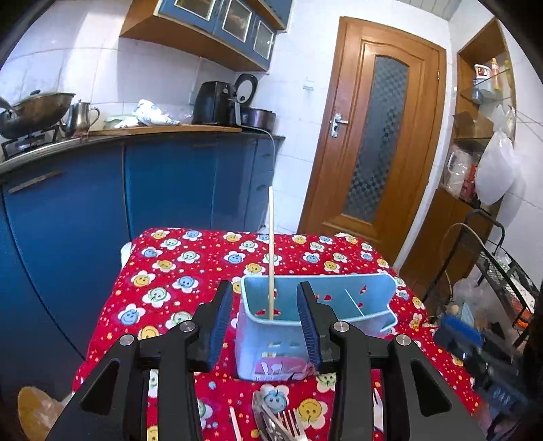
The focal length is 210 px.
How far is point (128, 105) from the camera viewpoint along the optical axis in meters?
0.750

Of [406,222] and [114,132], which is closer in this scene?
[114,132]

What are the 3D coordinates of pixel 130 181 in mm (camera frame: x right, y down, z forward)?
(-406, -152, 517)

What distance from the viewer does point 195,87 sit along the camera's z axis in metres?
1.093

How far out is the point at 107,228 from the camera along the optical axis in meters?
0.486

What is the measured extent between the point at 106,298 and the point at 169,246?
42.5cm

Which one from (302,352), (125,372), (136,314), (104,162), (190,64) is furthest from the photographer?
(190,64)

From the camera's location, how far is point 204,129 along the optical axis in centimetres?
69.2

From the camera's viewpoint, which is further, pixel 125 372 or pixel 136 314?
pixel 136 314

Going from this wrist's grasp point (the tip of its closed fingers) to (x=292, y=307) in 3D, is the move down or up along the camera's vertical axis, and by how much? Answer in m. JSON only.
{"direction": "down", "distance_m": 0.049}

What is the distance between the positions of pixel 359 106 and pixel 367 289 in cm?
140.4

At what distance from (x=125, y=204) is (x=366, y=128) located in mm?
1449

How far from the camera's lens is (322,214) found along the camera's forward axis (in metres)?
1.564

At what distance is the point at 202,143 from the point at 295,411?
33.48 inches

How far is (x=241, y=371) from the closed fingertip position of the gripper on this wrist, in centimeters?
13.7

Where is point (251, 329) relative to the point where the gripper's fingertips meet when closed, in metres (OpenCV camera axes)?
(-0.012, 0.043, 0.024)

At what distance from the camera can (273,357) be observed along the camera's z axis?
0.550ft

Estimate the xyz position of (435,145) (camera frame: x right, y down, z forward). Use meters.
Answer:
(1.186, -0.618, 1.024)

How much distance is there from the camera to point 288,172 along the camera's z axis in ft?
5.142

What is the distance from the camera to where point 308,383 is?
0.636ft

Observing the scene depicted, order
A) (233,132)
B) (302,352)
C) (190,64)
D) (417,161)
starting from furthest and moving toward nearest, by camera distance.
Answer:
(417,161), (190,64), (233,132), (302,352)

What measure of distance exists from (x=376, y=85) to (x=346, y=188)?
2.702 feet

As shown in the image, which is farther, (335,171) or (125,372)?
(335,171)

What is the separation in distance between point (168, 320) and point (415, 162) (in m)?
1.610

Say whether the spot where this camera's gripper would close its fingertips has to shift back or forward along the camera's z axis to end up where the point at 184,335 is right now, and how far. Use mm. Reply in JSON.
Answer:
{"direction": "back", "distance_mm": 62}

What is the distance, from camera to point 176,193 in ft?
2.410

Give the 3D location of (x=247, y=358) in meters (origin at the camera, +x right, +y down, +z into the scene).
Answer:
(-0.018, 0.120, 0.174)
